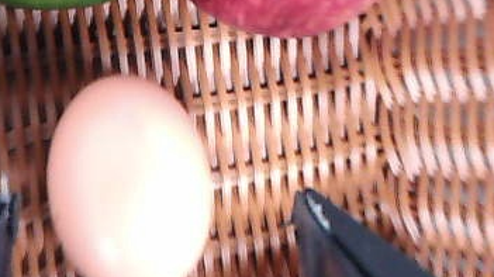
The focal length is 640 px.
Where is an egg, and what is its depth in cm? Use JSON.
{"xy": [131, 187], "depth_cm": 15.8}
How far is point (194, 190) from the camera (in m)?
0.165
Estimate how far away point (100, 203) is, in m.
0.158
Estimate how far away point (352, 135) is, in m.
0.202
